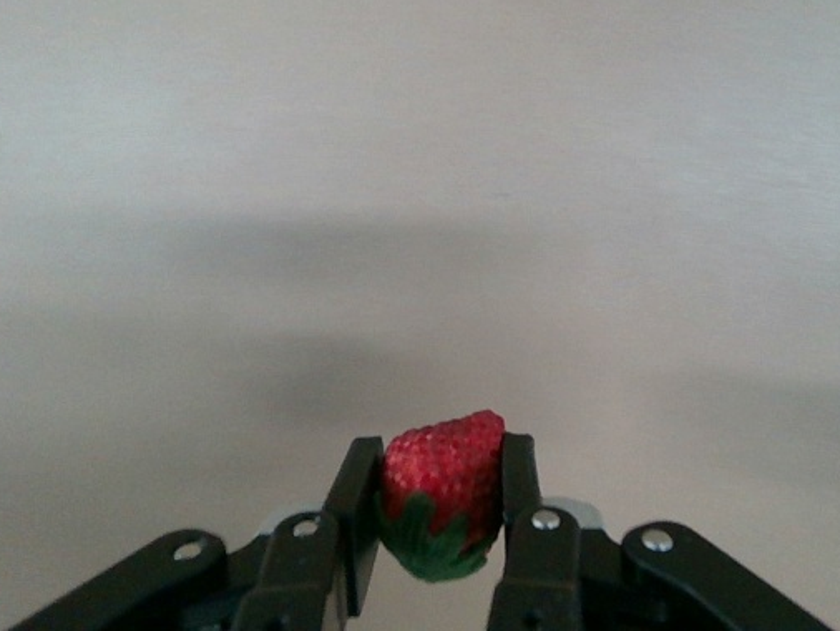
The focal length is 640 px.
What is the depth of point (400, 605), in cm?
31.6
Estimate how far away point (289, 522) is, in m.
0.12
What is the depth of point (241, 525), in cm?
32.1
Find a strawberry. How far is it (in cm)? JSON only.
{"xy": [440, 474], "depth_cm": 13.8}
